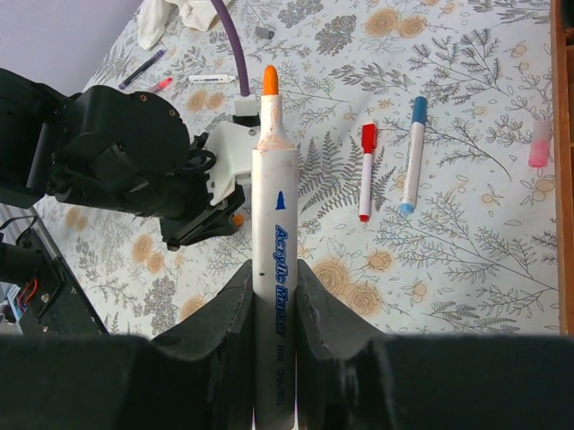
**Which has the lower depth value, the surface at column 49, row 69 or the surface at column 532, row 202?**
The surface at column 532, row 202.

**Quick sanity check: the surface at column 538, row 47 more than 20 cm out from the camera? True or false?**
True.

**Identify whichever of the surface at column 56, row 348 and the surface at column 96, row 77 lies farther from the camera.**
The surface at column 96, row 77.

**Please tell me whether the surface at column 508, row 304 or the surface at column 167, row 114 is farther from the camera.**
The surface at column 508, row 304.

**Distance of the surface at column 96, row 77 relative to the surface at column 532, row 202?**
82.5 cm.

